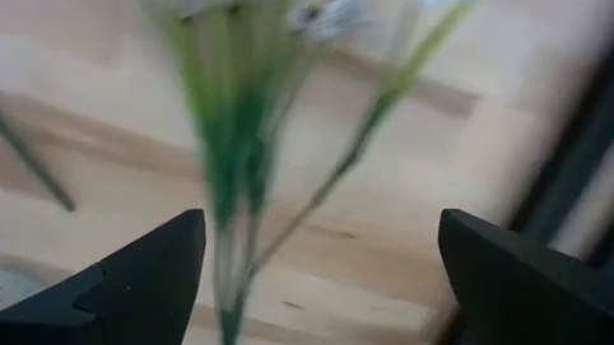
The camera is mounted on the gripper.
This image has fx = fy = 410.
### Please report the distance between the lens and point (27, 261). (Unit: centimeters) No need to be exact. Number only.
26

### Work out how far point (27, 261) is from point (199, 178). (Unit: centimeters) No need to be exact. Number only.
13

### Work out how far point (69, 144) is from the camera's viewpoint. (Unit: centimeters) No need to be exact. Number only.
23

### Need depth of point (408, 178) from the camera. (Unit: centimeters) No need to be exact. Number only.
24

### For this image, determine the depth of point (199, 178). (Unit: centimeters) No need to be exact. Number only.
24

### From where the camera stands, is point (592, 56) or point (133, 233) closer?
point (592, 56)

### camera to point (533, 148) distance pls
(Unit: centimeters) No need to be exact. Number only.
23

